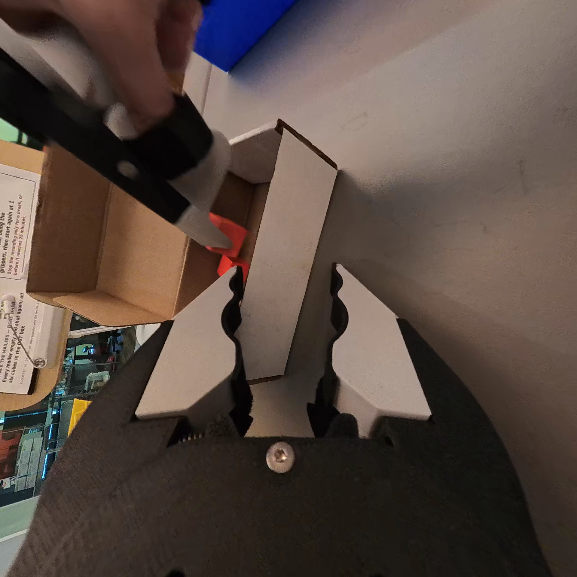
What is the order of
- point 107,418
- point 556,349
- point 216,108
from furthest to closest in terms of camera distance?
1. point 216,108
2. point 556,349
3. point 107,418

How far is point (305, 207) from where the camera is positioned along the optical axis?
0.150 metres

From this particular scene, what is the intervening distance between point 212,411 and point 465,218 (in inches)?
4.91

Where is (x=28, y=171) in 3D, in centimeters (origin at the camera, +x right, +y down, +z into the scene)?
(-32.4, -14.5, 30.1)

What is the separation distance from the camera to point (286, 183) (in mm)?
137

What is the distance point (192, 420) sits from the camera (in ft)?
0.209

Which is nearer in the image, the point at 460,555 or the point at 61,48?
the point at 460,555

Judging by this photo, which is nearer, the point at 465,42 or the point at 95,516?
the point at 95,516

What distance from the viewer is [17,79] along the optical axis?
2.71 inches

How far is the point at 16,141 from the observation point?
3.392m

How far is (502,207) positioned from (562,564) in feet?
0.394

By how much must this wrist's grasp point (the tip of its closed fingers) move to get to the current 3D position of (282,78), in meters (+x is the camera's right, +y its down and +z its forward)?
(-0.005, -0.185, 0.077)

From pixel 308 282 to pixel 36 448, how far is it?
393.7 cm

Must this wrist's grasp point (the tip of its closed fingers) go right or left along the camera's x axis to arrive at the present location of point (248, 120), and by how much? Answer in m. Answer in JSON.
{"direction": "left", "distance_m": 0.044}

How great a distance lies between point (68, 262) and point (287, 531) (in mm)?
287

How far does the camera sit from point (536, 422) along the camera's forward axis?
0.083m

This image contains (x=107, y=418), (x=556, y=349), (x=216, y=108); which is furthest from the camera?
(x=216, y=108)

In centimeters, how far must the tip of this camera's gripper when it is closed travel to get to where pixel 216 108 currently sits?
33.8

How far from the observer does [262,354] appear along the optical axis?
0.156 meters

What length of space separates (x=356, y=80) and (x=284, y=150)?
86 millimetres

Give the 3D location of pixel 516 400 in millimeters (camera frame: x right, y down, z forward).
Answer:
(82, 40, 87)

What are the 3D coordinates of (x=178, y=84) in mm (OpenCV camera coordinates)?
(-118, -220, 260)

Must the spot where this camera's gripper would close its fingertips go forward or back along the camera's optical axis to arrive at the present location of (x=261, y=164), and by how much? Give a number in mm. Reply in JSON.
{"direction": "forward", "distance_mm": 29}

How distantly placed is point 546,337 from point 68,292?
0.334m

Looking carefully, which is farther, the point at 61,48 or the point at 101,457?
the point at 61,48

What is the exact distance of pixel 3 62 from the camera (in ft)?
0.218

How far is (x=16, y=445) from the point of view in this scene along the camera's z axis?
100.55 inches
